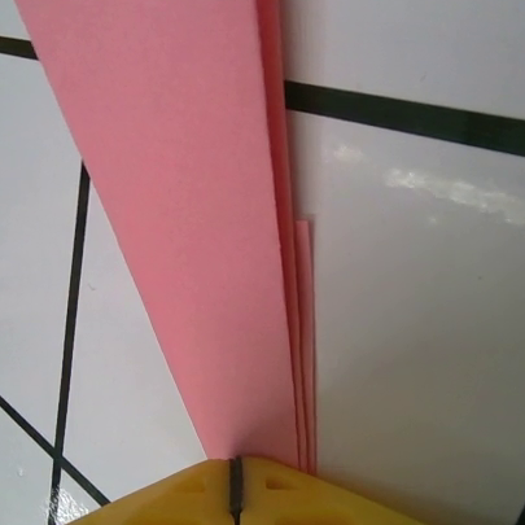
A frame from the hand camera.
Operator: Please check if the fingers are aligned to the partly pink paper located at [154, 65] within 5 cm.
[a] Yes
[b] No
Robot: [b]
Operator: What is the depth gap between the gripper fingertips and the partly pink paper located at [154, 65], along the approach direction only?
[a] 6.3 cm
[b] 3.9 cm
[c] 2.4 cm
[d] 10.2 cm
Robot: [c]
